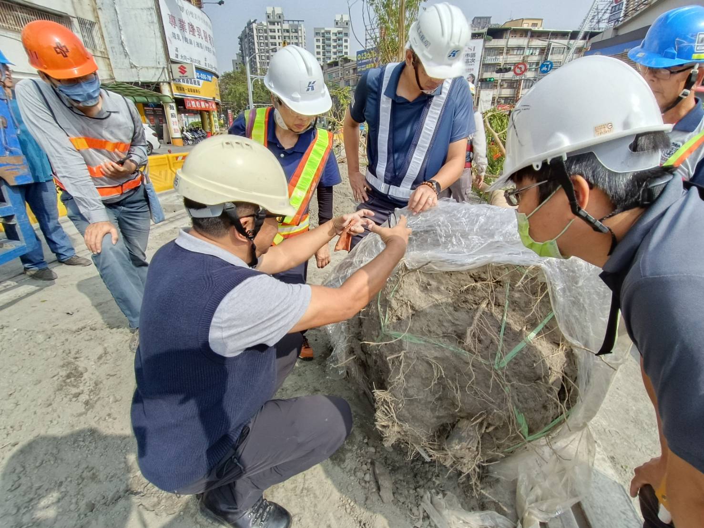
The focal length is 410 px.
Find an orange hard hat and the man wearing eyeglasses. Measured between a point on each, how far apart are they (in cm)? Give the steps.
Orange hard hat: pixel (56, 51), depth ~ 140.9 cm
Man wearing eyeglasses: pixel (91, 158), depth ~ 159.4 cm
Gap in the image plane ~ 31.9 cm
Depth gap = 159.4 - 140.9 = 18.5 cm
Straight-line distance = sqrt(gap in the image plane**2 + depth gap**2) = sqrt(31.9**2 + 18.5**2) = 36.9 cm
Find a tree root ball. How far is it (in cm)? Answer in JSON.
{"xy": [464, 364], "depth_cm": 113.1}
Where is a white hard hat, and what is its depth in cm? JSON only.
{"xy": [584, 117], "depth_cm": 76.6}
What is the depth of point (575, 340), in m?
1.082
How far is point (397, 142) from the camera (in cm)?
149.4
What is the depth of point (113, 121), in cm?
161.8
